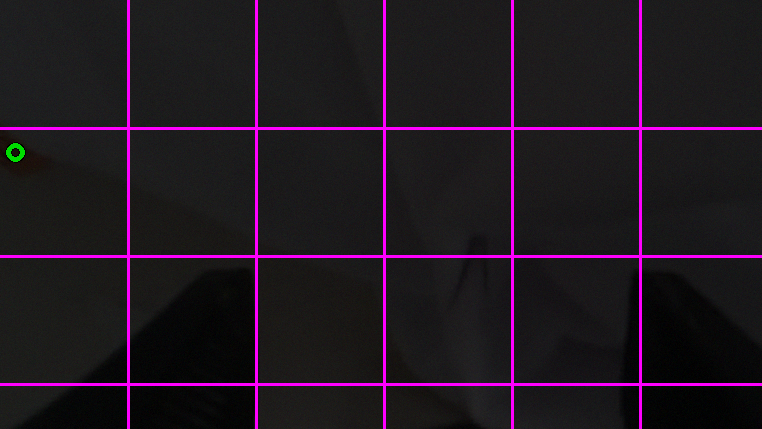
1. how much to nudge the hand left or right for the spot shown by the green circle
Around 11.5 centimetres left.
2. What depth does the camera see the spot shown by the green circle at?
24.6 centimetres, roughly.
